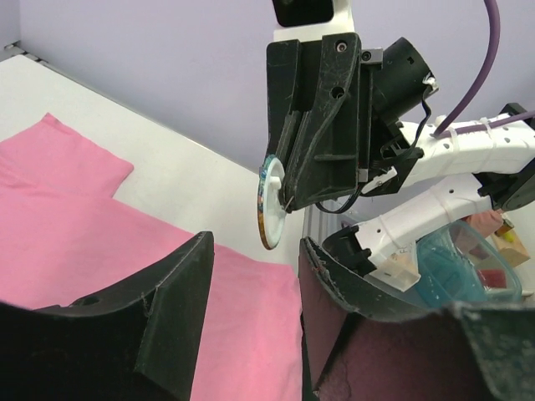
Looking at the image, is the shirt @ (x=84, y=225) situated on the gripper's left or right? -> left
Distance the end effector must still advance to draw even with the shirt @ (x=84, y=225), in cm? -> I'd say 20.4 centimeters.
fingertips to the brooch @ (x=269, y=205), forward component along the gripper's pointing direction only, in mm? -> Around 9 millimeters to go.
